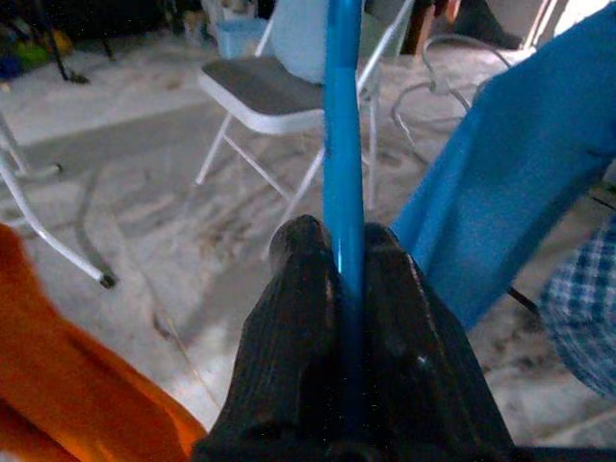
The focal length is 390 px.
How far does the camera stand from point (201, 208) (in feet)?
3.804

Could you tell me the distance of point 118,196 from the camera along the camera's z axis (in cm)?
116.9

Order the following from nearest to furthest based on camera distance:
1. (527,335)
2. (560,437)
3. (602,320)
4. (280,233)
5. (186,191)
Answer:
(280,233) < (602,320) < (560,437) < (527,335) < (186,191)

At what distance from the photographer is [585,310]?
41.4 cm

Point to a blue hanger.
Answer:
(343,144)

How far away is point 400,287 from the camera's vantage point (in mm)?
68

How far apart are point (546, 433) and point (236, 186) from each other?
1007 mm

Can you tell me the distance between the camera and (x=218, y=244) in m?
1.060

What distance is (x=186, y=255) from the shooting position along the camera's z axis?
3.351ft

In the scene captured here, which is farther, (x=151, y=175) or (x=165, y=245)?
(x=151, y=175)

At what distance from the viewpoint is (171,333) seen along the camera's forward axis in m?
0.863

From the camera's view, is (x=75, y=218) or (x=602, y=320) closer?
(x=602, y=320)

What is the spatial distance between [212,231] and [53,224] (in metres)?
0.428

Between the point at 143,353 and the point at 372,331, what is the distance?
2.877ft

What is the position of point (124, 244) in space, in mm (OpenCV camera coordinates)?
(-485, 48, 1031)

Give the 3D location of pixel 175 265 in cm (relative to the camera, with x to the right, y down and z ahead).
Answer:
(-33.9, 9.8, 99.7)

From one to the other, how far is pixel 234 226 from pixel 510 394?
79.0 centimetres

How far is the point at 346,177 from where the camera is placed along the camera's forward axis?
0.295 feet
